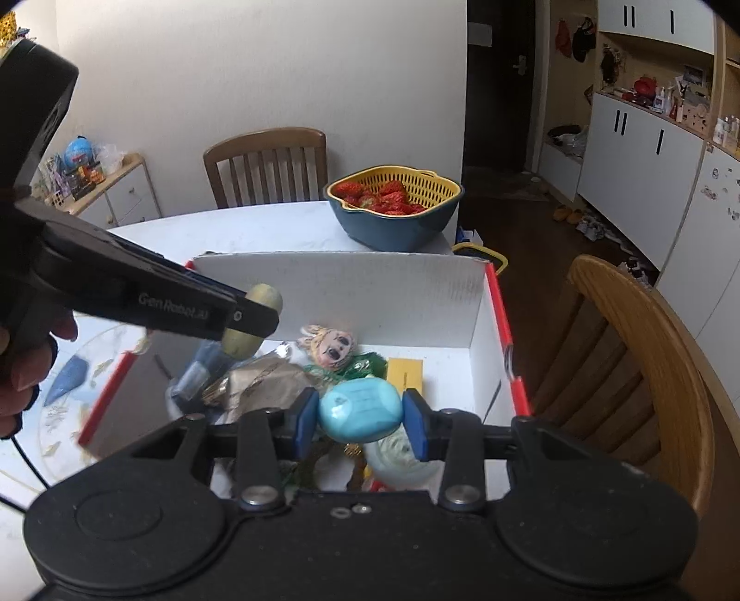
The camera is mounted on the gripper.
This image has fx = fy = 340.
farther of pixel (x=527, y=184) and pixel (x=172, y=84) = pixel (x=527, y=184)
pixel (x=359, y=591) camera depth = 36 millimetres
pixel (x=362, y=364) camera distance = 301 millimetres
